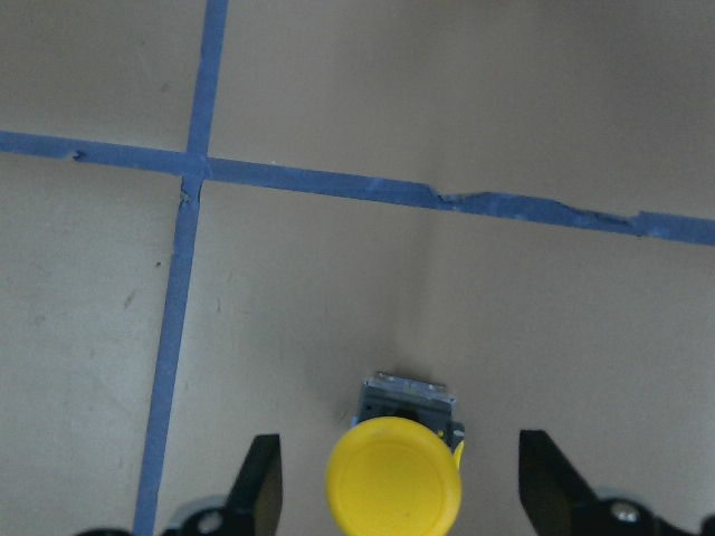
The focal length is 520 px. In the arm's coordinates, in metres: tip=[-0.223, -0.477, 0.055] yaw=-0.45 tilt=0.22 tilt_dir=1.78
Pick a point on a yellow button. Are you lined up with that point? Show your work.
Yellow button: at (393, 484)
Going straight down, the gripper lands at: (398, 454)
Gap right in the picture ~ 0.000 m
Gap up in the picture ~ -0.004 m
Picture right, in the arm's axes = (cos(yaw), sin(yaw)) = (cos(-0.45), sin(-0.45)) = (0.900, -0.435)
Picture up, in the arm's axes = (-sin(yaw), cos(yaw)) = (0.435, 0.900)
Move = gap right * picture right + gap up * picture up = 0.000 * (0.900, -0.435) + (-0.004) * (0.435, 0.900) = (-0.002, -0.004) m
New position = tip + move = (-0.223, -0.477) + (-0.002, -0.004) = (-0.225, -0.481) m
Distance to move = sqrt((-0.002)**2 + (-0.004)**2) = 0.004 m
Lined up (within 0.02 m)? 0.004 < 0.02, so yes
